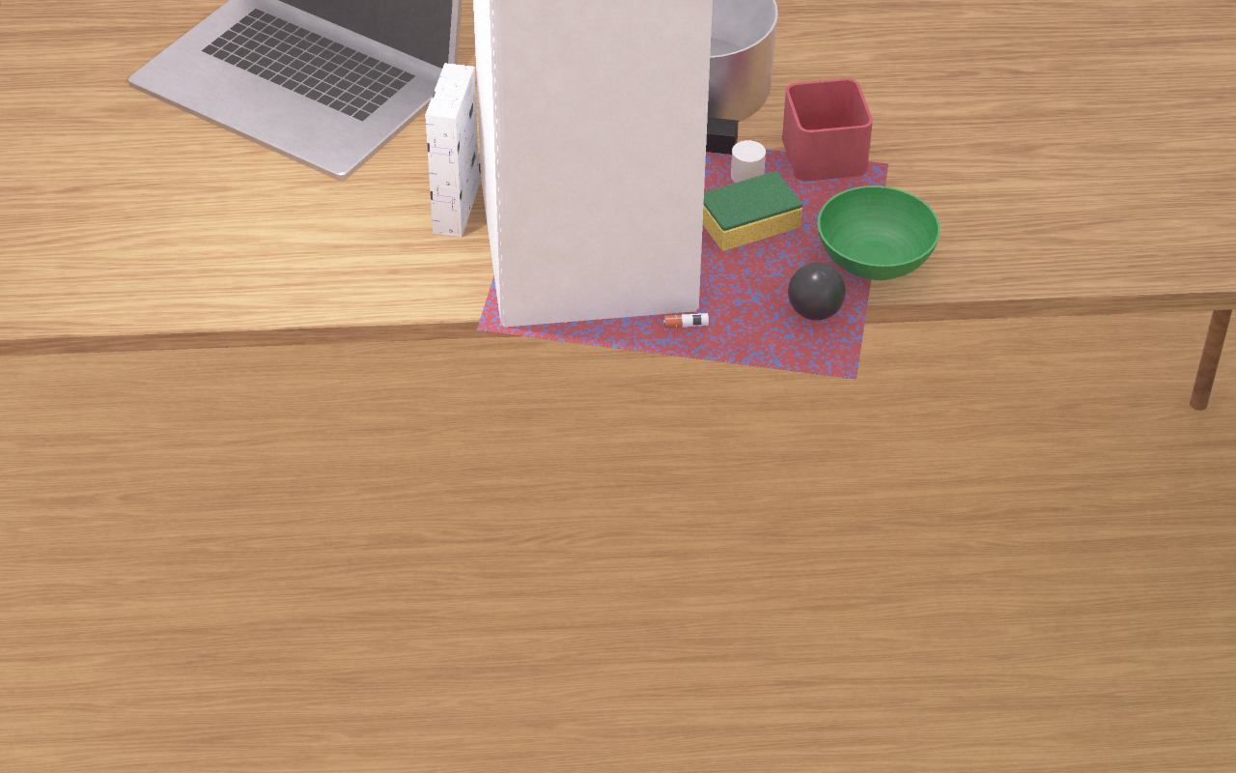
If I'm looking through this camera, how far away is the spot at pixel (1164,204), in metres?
2.89 m.
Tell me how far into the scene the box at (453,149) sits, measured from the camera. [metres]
2.74 m.
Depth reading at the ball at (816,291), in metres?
2.69 m.
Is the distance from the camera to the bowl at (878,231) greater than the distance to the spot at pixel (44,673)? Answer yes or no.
No.
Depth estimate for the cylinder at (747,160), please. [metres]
2.88 m.
